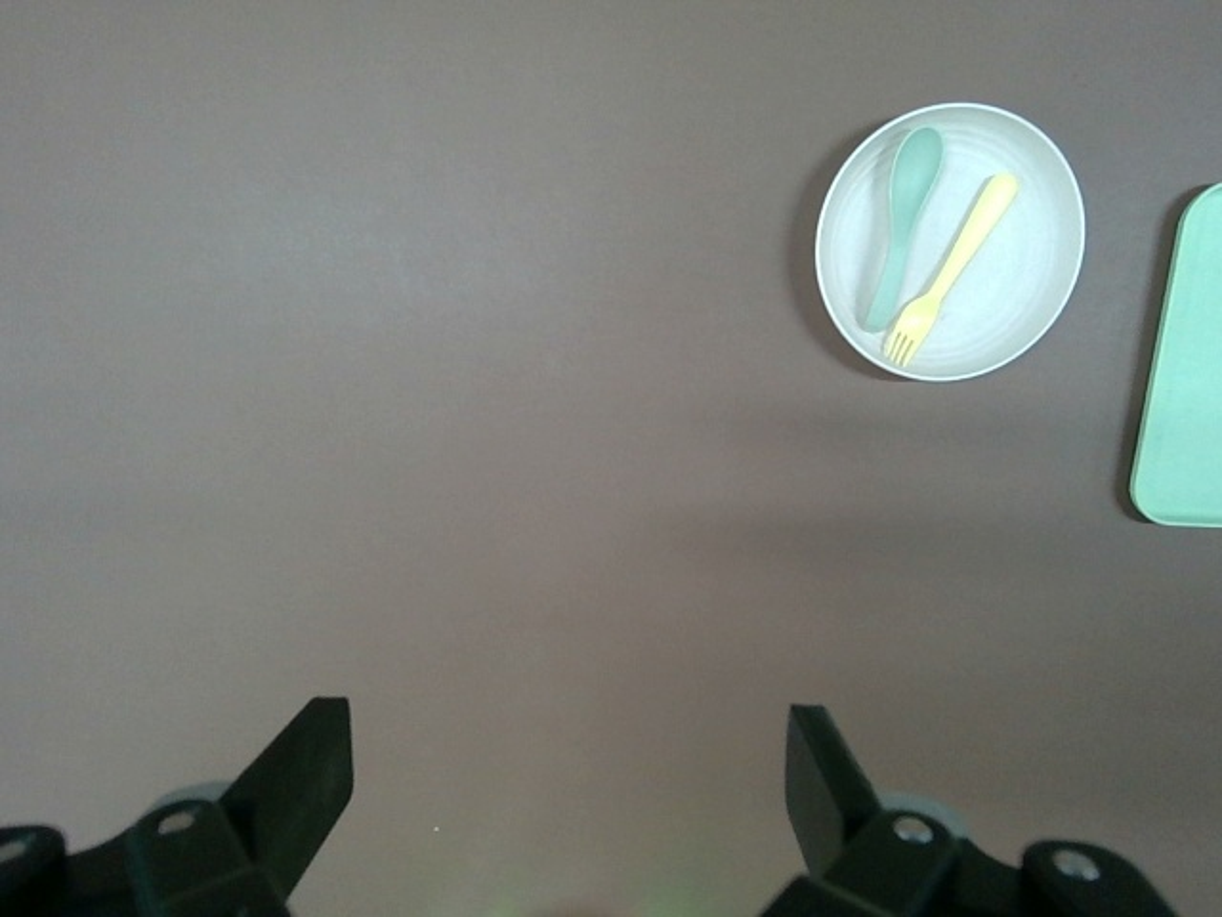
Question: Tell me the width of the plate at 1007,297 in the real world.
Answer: It's about 19.7 centimetres across.

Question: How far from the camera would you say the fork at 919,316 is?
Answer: Roughly 56.8 centimetres from the viewpoint.

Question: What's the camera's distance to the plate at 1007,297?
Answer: Looks like 57.1 centimetres.

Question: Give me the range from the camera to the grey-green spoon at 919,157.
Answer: The depth is 53.8 centimetres.

